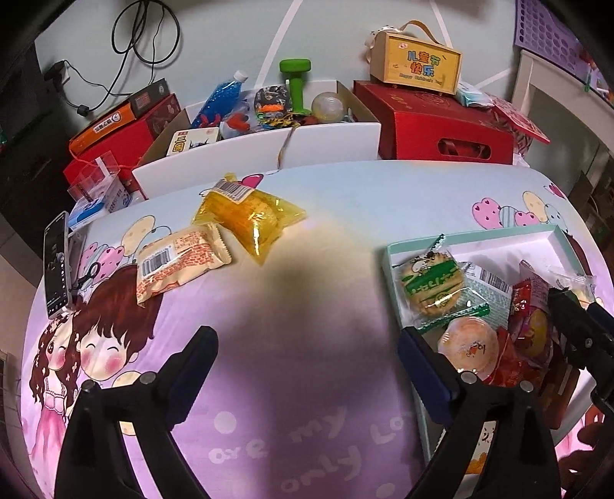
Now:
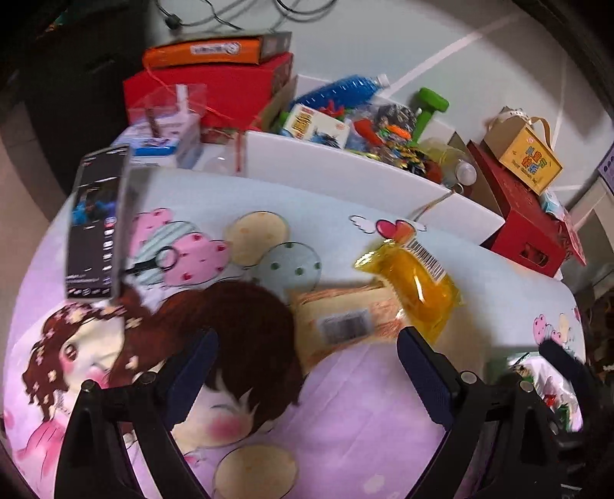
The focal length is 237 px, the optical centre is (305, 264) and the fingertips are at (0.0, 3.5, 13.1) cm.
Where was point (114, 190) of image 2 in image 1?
[62, 243]
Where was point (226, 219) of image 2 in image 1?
[123, 232]
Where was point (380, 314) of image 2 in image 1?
[182, 244]
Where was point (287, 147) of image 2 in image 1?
[157, 167]
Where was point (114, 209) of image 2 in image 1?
[63, 253]
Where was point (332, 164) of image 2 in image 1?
[188, 163]
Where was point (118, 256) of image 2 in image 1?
[68, 278]
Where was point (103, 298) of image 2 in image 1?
[63, 306]
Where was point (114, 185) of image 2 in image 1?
[62, 240]
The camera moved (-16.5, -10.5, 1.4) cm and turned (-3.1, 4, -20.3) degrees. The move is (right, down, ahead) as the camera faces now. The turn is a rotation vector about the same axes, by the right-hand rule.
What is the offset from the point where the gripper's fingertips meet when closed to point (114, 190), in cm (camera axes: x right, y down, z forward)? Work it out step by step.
Match in image 1: (62, 243)
Lens distortion: too large to triangulate
Depth by eye ≈ 16.6 cm
Right of the camera ≈ -18.6 cm
Down from the camera ≈ -7.1 cm
Offset = (right, down, depth) - fingertips = (-18.6, -7.1, 16.6) - (0.0, 3.5, 13.1) = (-18.6, -10.6, 3.5) cm
If I closed now, would that point be between the fingertips? no
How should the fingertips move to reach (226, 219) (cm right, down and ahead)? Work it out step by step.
Match in image 1: (123, 232)
Lens distortion: too large to triangulate
Depth by eye ≈ 22.7 cm
Right of the camera ≈ -8.0 cm
Down from the camera ≈ -4.5 cm
Offset = (right, down, depth) - fingertips = (-8.0, -4.5, 22.7) - (0.0, 3.5, 13.1) = (-8.0, -8.0, 9.6) cm
If I closed now, would that point be between the fingertips? no
